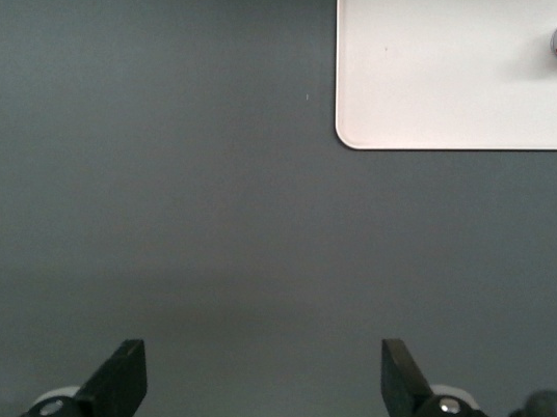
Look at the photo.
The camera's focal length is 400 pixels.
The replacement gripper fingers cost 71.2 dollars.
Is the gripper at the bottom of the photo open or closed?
The gripper is open, with its two fingers spread apart.
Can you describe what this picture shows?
A robot gripper's two black fingers reach in from the bottom edge over a plain dark grey surface, with part of a pale, round-cornered tray-like object at the top right.
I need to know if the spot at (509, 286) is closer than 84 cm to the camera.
Yes
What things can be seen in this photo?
Two black gripper fingers, a dark grey surface and part of a pale flat object with a rounded corner are in view.
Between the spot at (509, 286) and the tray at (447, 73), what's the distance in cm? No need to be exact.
About 32 cm
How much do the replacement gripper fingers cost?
71.2 dollars
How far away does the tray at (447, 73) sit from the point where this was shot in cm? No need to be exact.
About 53 cm
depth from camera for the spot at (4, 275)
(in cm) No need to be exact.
About 61 cm
